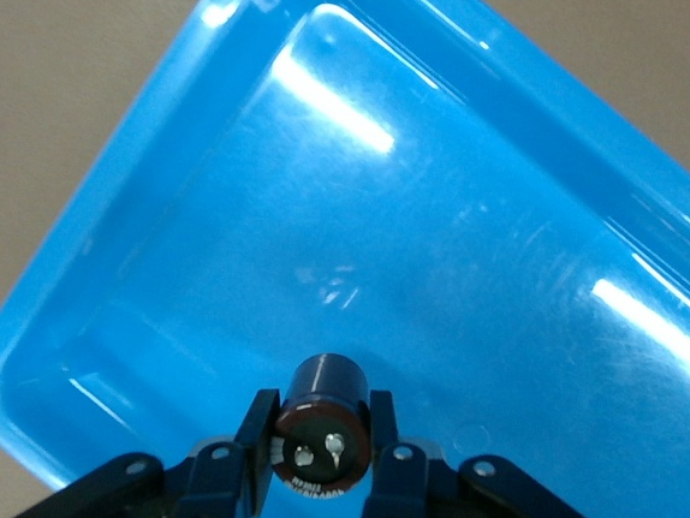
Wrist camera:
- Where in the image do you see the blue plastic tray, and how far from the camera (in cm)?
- [469, 254], 19.9cm
